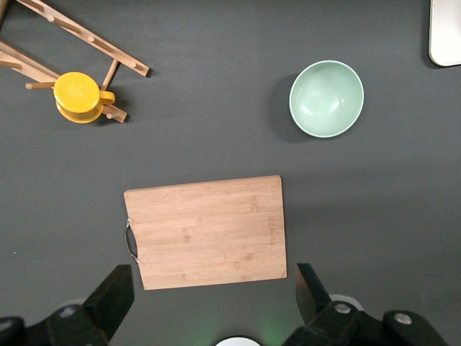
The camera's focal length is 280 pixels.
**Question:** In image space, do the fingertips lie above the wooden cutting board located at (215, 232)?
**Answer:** no

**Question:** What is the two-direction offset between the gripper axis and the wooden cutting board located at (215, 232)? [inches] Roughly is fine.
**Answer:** 1 inch left, then 4 inches down

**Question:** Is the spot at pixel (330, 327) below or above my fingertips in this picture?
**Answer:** below

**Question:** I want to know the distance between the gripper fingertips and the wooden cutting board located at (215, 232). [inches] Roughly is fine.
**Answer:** 17 inches

